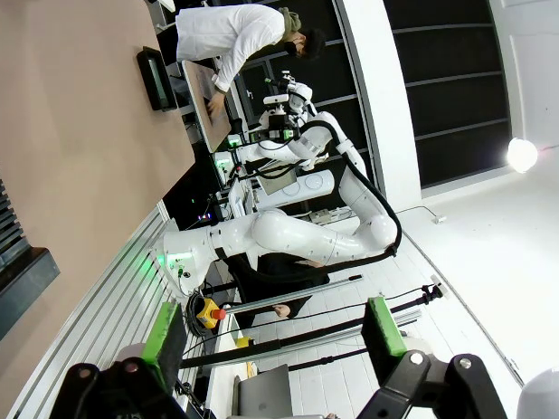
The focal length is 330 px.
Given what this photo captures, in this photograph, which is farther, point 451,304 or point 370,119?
point 370,119

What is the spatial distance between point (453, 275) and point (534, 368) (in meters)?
1.53

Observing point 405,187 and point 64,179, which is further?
point 405,187

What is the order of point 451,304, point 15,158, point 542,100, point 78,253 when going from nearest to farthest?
point 15,158 → point 78,253 → point 451,304 → point 542,100

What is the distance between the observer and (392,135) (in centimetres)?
460.2

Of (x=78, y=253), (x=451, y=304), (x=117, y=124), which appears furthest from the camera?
(x=451, y=304)

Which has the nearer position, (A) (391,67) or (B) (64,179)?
(B) (64,179)

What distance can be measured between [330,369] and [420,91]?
13.600 ft

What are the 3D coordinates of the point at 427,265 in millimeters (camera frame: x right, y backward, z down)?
(1759, -3589, 660)

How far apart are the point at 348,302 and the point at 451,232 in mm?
1794

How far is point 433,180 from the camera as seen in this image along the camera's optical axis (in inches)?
202.35

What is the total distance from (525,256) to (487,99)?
2977mm

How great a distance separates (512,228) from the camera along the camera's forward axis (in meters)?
3.57

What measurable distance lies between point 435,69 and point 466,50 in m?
0.72

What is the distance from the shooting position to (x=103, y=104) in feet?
1.71

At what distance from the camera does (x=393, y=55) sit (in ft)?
13.57

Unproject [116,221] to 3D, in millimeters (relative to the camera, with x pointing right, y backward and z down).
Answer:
(-268, -493, 19)

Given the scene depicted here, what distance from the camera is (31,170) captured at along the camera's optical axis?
310 mm

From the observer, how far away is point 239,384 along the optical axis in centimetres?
108.9

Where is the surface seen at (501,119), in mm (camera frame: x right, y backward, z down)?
(3945, -4739, -1605)

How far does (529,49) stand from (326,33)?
128.57 inches

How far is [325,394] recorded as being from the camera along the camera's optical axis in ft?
7.91

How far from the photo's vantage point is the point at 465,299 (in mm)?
2871
